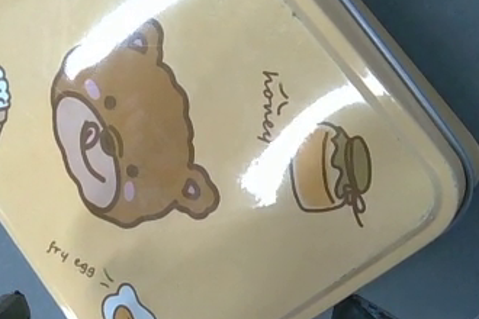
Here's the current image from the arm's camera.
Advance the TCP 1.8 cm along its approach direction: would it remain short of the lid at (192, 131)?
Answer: yes
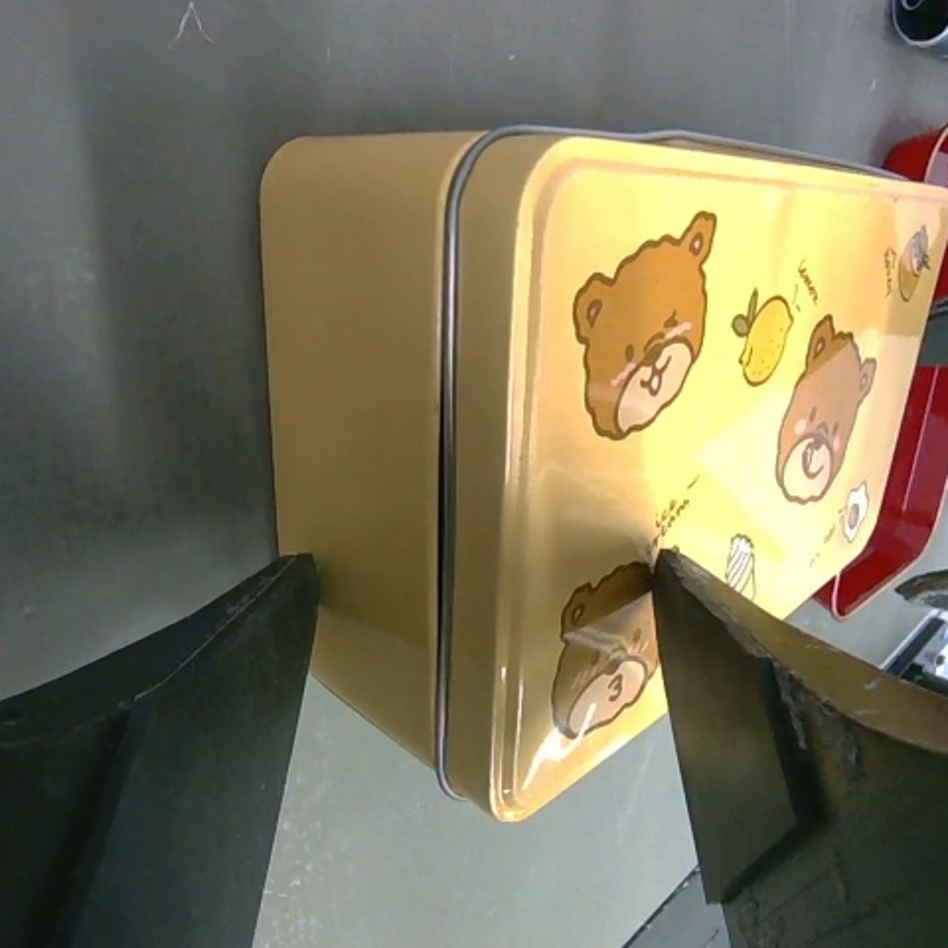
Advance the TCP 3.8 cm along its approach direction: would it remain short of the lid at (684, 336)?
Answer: no
